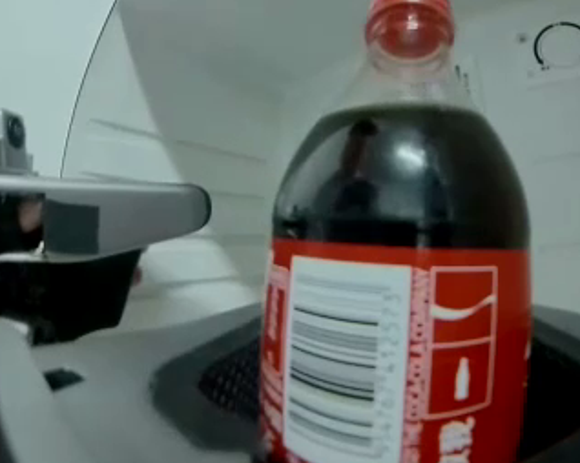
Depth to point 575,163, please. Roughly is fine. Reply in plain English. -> The distance from the camera to point 575,163 is 4 in.
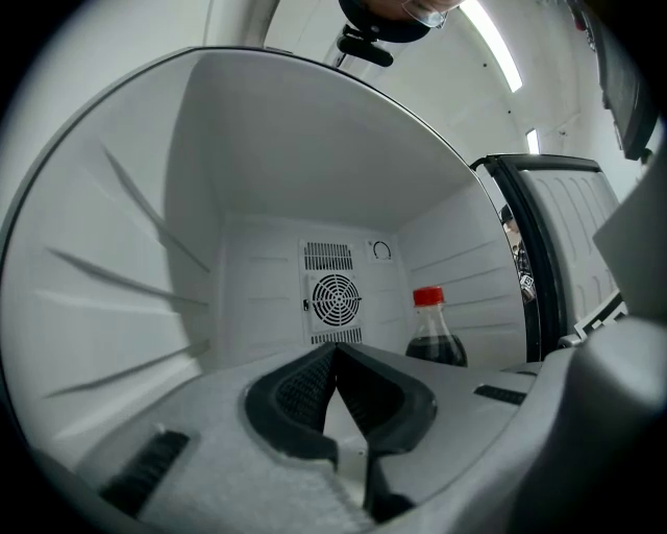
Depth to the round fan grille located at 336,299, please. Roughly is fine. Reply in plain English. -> The distance from the camera to the round fan grille located at 336,299 is 9 in.
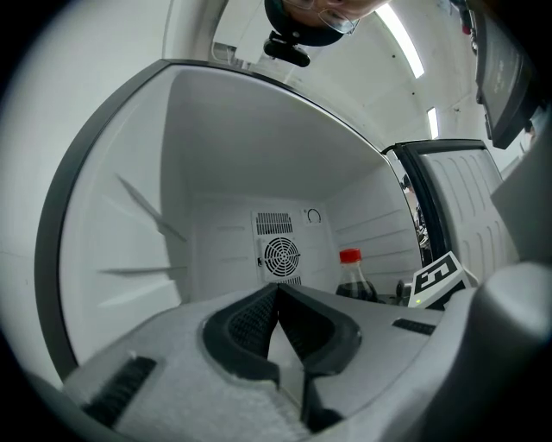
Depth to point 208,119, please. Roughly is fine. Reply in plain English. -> The distance from the camera to point 208,119 is 4 in.
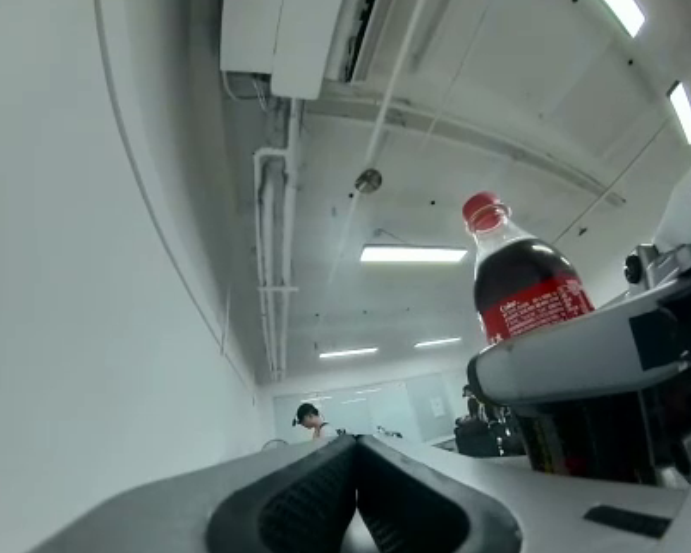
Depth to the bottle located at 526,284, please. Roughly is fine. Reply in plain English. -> The distance from the camera to the bottle located at 526,284 is 5 in.
